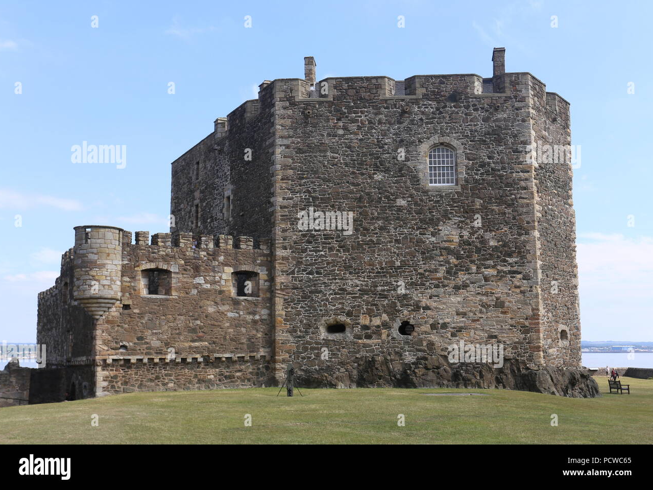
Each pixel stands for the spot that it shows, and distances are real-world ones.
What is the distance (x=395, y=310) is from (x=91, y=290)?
10.8 meters

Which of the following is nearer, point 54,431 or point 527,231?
point 54,431

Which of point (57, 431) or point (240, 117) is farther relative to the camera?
point (240, 117)

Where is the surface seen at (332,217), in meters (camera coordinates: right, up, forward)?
(0.21, 1.03, 26.17)

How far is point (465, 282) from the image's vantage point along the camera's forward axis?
25.8 meters

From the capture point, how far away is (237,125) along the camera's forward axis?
3018 centimetres

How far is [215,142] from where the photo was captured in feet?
106

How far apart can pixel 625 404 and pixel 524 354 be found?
391cm

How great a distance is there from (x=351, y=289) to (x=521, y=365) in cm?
682

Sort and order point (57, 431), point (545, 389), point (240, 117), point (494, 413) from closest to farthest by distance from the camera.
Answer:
point (57, 431)
point (494, 413)
point (545, 389)
point (240, 117)

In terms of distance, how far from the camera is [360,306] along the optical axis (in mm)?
25721

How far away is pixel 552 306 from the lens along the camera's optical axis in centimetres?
2702

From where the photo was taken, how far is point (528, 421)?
636 inches

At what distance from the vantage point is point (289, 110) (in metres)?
26.9

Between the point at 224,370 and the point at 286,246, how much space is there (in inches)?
201

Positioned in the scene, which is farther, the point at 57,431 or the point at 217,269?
the point at 217,269

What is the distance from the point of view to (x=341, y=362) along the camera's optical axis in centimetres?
2542

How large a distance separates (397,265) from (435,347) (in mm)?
3322

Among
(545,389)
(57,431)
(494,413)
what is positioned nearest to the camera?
(57,431)

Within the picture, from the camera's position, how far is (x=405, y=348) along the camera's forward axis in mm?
25443

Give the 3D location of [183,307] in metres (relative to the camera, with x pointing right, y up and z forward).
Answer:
(-5.11, -2.22, 24.55)

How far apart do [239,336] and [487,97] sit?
1325 centimetres

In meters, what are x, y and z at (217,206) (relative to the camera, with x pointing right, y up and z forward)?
(-5.09, 1.81, 32.15)
